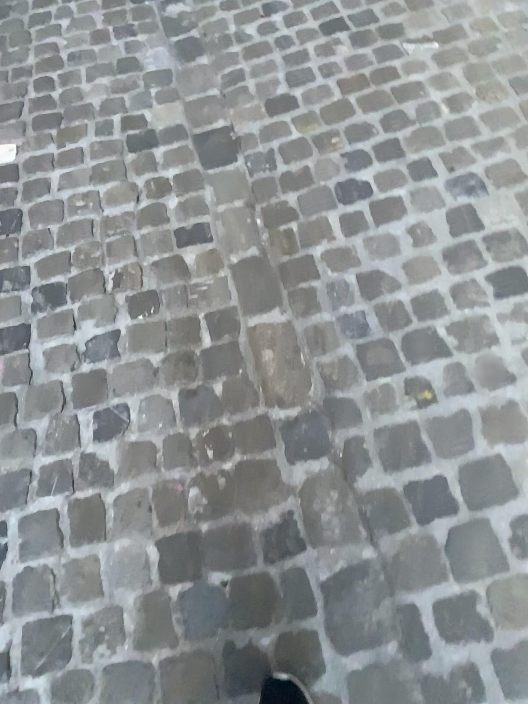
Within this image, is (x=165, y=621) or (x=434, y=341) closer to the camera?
(x=165, y=621)

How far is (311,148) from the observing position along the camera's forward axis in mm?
1696

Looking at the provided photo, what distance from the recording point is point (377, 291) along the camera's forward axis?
1.41 meters

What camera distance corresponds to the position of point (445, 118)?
167 cm

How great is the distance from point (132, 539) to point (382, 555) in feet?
1.63

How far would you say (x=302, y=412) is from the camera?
4.24 ft

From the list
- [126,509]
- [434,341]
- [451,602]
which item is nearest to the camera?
[451,602]

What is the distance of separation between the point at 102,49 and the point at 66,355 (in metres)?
1.30

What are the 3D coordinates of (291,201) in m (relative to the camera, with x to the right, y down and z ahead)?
(0.08, -0.40, 1.61)

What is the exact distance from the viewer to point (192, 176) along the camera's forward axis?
172cm

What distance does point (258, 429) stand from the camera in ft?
4.21

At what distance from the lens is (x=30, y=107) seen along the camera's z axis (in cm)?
198

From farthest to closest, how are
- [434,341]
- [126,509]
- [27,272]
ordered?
1. [27,272]
2. [434,341]
3. [126,509]

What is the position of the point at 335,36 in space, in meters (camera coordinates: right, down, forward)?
(0.25, -1.04, 1.96)

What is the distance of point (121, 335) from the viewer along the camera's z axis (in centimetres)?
144

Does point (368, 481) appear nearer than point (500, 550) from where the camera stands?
No

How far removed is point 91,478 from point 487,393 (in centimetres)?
87

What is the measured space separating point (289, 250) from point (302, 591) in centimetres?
83

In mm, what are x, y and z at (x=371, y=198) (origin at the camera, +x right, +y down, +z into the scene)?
(291, -394, 1559)

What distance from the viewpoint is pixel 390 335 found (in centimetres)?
134

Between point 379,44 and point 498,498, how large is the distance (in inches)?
58.9

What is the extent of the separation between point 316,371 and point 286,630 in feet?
1.77
